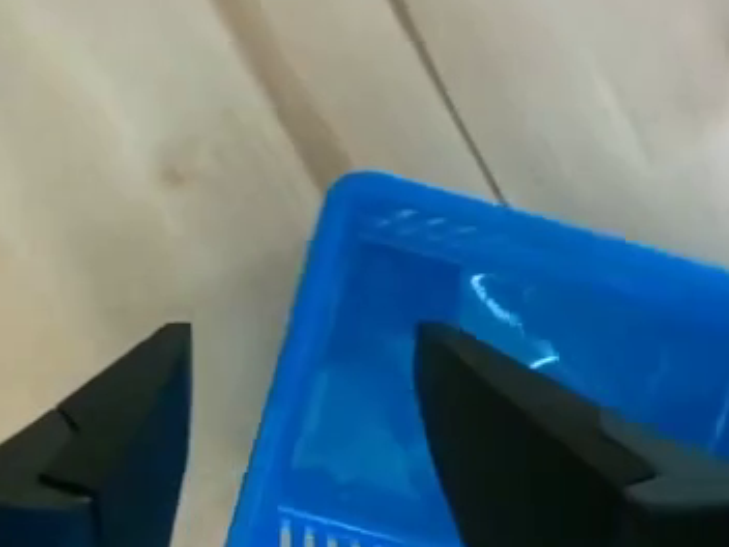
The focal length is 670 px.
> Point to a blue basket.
x=634, y=357
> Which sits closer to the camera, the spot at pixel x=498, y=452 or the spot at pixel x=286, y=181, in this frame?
spot at pixel x=498, y=452
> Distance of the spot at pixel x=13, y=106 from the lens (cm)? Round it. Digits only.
17
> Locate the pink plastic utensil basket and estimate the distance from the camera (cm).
not in view
